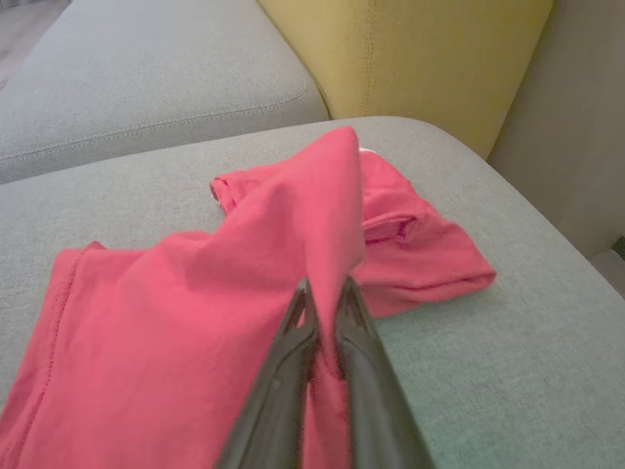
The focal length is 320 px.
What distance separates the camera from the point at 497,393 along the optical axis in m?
0.17

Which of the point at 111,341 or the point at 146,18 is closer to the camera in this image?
the point at 111,341

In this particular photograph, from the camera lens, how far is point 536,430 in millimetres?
154

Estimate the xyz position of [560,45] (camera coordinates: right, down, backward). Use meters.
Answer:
(0.354, -0.271, -0.452)

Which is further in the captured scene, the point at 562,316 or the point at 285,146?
the point at 285,146

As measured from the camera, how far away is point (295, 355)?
0.235 feet

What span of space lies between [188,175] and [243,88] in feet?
0.84

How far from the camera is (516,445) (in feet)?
0.49

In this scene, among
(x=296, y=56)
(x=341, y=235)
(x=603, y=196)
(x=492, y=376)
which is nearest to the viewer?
(x=341, y=235)

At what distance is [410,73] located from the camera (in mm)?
456

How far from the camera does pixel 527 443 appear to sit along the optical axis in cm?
15.0

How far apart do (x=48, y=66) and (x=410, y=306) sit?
717 millimetres

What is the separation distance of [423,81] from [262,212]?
444 millimetres

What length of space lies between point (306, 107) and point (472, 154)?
280 mm

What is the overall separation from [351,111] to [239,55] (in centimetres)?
22.3

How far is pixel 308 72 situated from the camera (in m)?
0.60

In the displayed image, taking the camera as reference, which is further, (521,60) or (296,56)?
(296,56)

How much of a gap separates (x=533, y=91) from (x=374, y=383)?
62.2 cm

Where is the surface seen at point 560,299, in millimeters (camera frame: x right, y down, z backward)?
(171, 45, -209)

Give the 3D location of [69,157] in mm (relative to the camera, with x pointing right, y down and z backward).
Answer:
(-337, -106, -454)

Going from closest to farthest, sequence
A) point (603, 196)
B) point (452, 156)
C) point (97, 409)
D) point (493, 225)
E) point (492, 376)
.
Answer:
point (97, 409) → point (492, 376) → point (493, 225) → point (452, 156) → point (603, 196)

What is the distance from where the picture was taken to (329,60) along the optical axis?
52.8 centimetres

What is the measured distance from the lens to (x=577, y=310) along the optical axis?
20.3 centimetres
